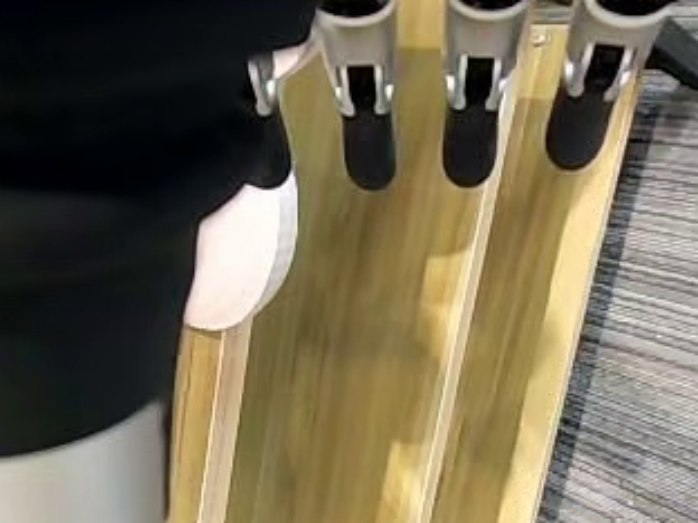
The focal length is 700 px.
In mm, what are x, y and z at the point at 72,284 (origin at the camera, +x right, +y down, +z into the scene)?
(-19, 2, 47)

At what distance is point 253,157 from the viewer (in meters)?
0.06

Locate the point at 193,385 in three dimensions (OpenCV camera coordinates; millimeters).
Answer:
(-66, 54, 295)

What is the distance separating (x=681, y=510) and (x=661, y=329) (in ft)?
0.52

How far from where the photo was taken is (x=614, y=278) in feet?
2.09

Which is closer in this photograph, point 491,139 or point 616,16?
point 616,16

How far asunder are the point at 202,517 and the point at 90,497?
0.856ft

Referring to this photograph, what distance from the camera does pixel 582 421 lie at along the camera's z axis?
65.2 centimetres

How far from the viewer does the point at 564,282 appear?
56.6 cm

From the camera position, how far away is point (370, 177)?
18.1 centimetres

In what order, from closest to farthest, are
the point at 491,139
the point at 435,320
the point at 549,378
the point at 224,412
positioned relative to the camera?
1. the point at 491,139
2. the point at 224,412
3. the point at 435,320
4. the point at 549,378

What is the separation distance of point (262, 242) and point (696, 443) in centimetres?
50.4

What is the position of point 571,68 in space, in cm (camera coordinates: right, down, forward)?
(4.8, -4.1, 15.5)

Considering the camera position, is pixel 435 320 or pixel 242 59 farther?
pixel 435 320

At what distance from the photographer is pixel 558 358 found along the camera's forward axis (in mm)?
573

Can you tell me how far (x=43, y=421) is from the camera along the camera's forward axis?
0.05 m

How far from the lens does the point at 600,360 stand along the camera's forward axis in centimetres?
64.2

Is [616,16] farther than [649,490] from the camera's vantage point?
No

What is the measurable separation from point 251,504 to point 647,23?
45.3cm

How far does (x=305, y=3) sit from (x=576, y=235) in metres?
0.53

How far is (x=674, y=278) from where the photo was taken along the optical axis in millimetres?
604

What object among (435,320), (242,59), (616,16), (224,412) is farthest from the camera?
(435,320)

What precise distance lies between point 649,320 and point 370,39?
549 mm
